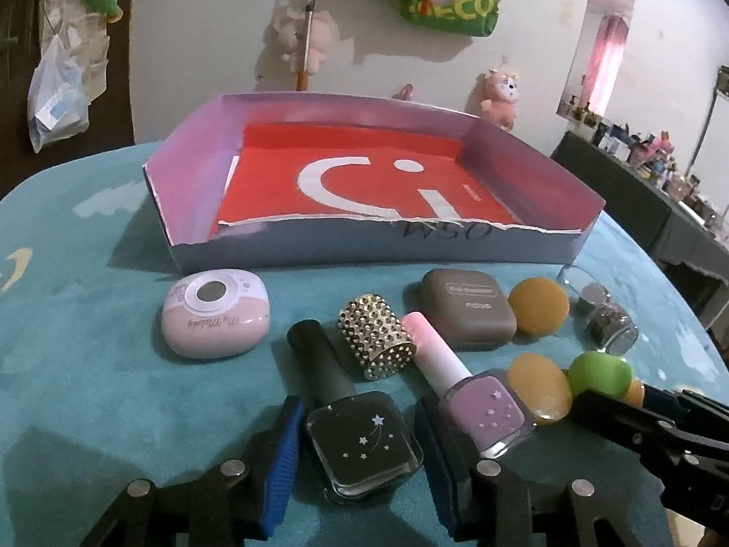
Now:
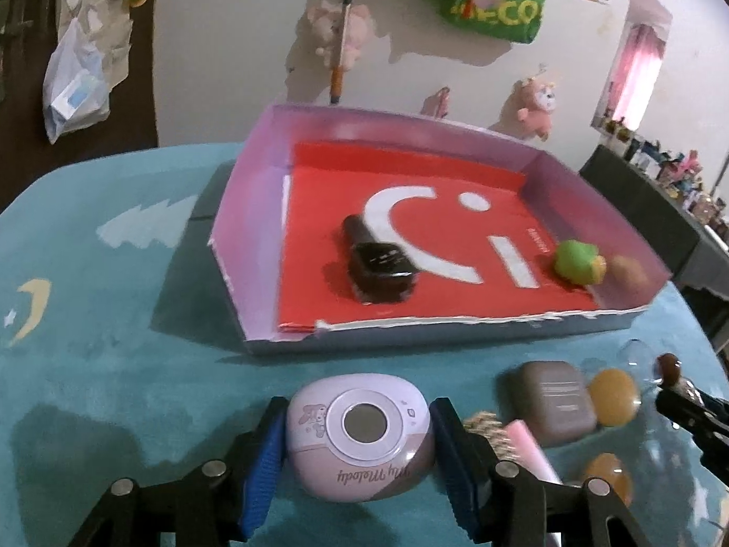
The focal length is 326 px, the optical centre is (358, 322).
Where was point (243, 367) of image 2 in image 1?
[173, 283]
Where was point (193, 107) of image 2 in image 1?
[168, 118]
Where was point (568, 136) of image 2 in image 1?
[535, 125]
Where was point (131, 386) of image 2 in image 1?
[85, 306]
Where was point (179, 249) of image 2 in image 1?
[138, 212]
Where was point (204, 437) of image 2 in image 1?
[132, 335]
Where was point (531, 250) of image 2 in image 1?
[462, 199]
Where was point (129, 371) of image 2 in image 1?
[85, 296]
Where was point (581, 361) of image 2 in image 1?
[510, 283]
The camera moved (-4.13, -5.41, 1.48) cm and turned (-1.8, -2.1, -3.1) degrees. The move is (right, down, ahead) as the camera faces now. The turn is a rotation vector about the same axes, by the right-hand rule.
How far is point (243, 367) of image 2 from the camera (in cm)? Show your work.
Match in image 1: (173, 283)
Lens distortion: too large to triangulate
Depth by eye ≈ 15.1 cm
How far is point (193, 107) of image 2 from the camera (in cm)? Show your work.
Match in image 1: (168, 118)
Lens distortion: too large to triangulate
Depth by eye ≈ 88.9 cm
